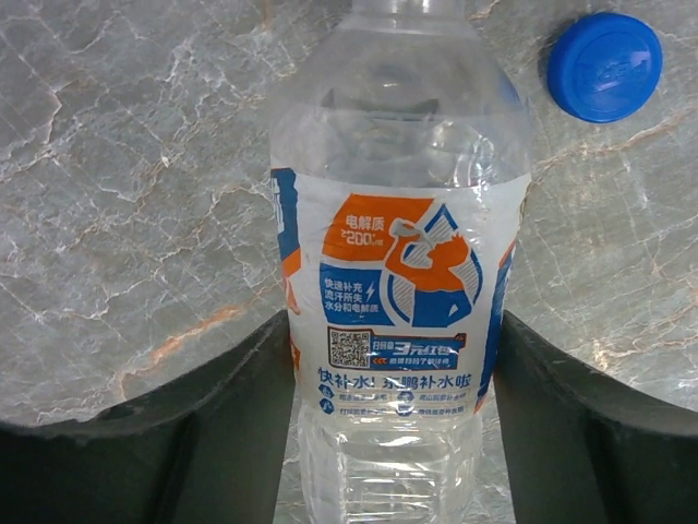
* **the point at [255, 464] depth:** 0.104 meters.
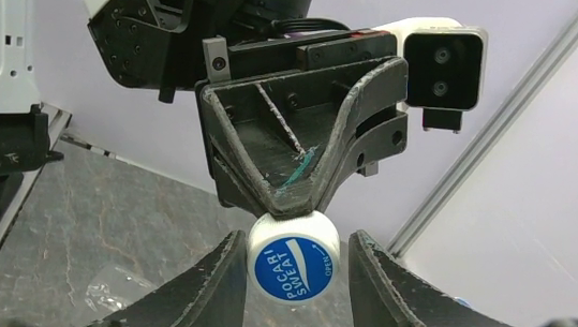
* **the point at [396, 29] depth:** 0.253 meters.
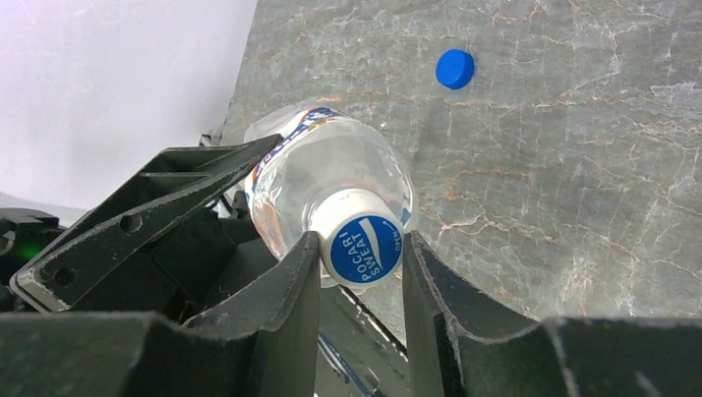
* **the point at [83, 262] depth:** 0.186 meters.
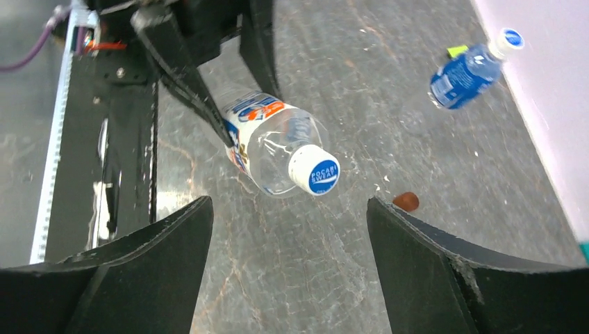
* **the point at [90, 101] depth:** 0.422 meters.
